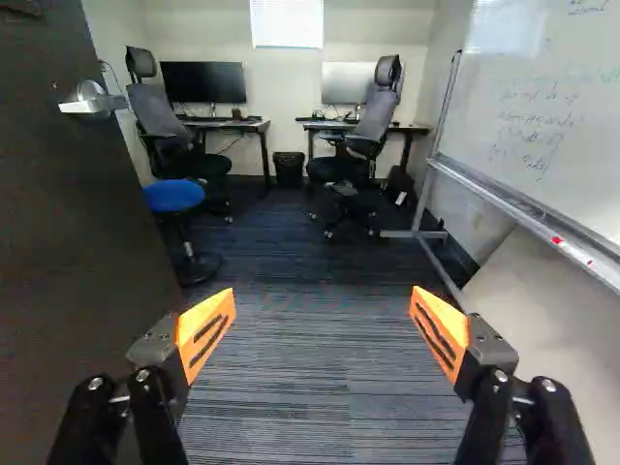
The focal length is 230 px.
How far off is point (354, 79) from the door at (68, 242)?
Best guess: 2.64 m.
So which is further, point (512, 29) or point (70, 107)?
Point (512, 29) is further away.
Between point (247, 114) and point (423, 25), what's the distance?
Roughly 1.99 m in a straight line.
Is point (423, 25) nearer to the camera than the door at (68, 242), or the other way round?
Looks like the door at (68, 242).
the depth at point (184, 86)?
Close to 2.34 m.
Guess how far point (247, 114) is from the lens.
2.64 m, roughly.
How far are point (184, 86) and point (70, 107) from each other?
Somewhere around 2.48 m.
